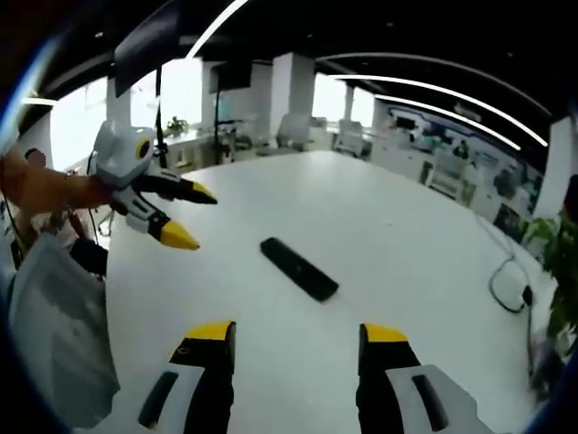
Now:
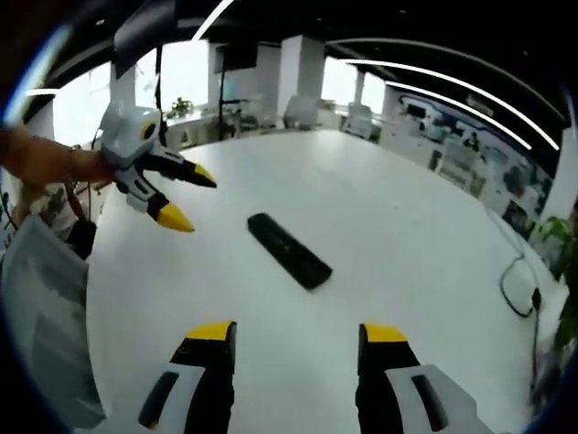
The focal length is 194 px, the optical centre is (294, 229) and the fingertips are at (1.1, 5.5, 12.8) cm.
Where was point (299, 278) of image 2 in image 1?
[310, 294]
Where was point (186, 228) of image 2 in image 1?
[190, 245]
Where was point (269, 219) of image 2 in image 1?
[279, 242]
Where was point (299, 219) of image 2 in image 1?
[304, 240]
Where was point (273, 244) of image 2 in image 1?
[286, 264]
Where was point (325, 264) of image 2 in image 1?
[331, 279]
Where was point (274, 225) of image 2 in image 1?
[285, 248]
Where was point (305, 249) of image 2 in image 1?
[313, 268]
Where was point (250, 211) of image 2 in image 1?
[258, 235]
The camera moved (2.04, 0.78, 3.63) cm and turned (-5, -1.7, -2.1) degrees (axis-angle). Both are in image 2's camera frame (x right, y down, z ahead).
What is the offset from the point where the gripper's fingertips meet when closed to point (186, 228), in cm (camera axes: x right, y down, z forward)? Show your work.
Same point in image 1: (190, 245)
Lens distortion: too large to triangulate
Depth by eye ≈ 20.4 cm
Right of the camera ≈ -12.9 cm
Down from the camera ≈ -0.1 cm
Offset = (right, down, depth) − fingertips = (-12.9, -0.1, 20.4) − (1.1, 5.5, 12.8) = (-14.0, -5.6, 7.6) cm
Between the fingers? no
